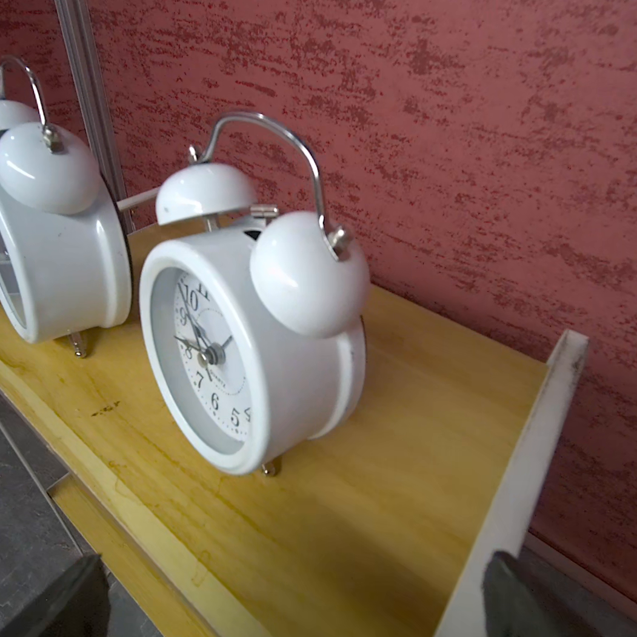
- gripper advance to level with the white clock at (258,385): 1.4 inches.
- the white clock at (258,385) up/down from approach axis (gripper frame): Up 1.0 inches.
